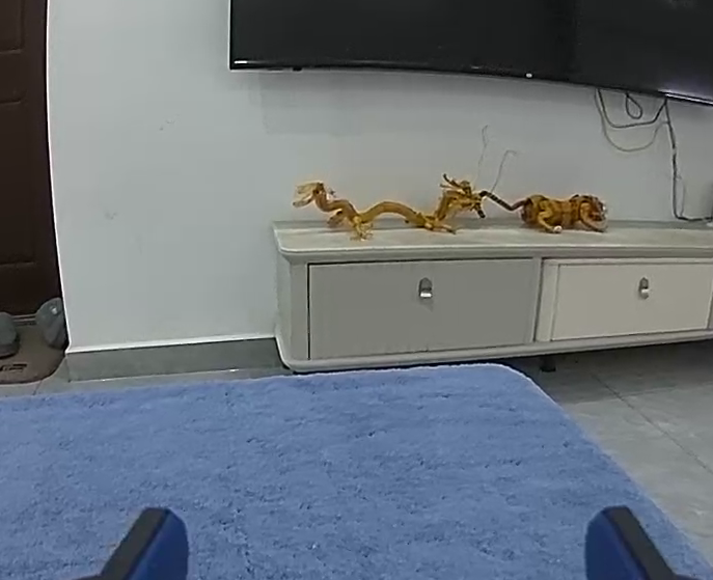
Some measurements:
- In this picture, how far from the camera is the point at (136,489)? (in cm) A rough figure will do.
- 42 cm or so.
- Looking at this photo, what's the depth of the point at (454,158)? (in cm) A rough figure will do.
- It's about 169 cm away.
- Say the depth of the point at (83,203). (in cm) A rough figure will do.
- Close to 155 cm.
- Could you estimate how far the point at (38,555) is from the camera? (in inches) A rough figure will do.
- Somewhere near 13 in.
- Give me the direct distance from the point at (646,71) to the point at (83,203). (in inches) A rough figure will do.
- ~63 in
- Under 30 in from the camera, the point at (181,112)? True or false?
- false
